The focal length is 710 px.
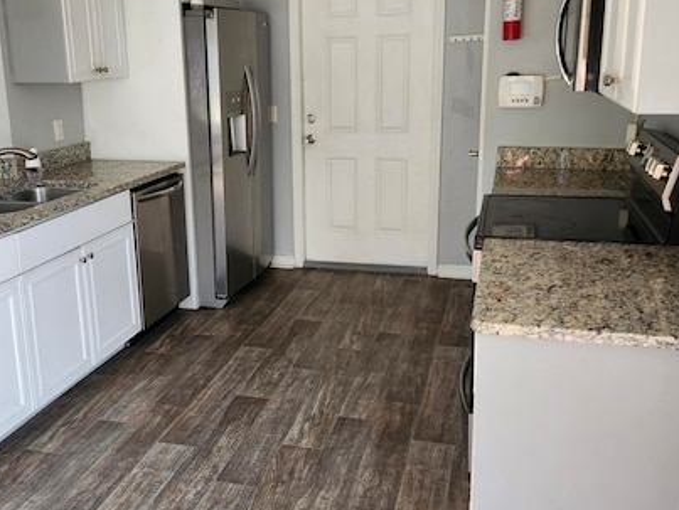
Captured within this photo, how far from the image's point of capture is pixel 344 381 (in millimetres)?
3322

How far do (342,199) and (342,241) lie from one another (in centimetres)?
30

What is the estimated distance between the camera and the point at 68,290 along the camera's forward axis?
119 inches

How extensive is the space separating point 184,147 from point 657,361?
2.95m

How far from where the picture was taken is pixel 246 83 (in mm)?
4137

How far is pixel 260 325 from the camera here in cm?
398

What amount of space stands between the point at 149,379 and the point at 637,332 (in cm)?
237

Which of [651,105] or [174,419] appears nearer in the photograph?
[651,105]

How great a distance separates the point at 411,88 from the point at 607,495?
10.6ft

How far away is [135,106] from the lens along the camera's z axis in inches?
156

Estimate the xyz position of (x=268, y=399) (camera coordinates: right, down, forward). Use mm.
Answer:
(-316, 639, 3145)

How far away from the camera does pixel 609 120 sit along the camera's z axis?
3.32 metres

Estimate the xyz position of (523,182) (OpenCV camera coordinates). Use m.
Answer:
(0.81, -0.32, 3.14)

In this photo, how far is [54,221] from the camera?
288 centimetres

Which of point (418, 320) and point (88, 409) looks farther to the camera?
point (418, 320)

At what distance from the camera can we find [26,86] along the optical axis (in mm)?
3495

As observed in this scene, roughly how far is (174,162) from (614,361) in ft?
9.47

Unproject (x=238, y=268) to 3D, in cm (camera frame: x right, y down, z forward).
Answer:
(-63, 8, 435)

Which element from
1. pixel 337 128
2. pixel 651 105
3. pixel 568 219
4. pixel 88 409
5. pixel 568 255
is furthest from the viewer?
pixel 337 128

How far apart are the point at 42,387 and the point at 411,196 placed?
267 cm

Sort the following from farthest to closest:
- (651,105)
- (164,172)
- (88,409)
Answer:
1. (164,172)
2. (88,409)
3. (651,105)

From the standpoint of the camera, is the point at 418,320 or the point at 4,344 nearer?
the point at 4,344

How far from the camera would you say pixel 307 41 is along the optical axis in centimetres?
459
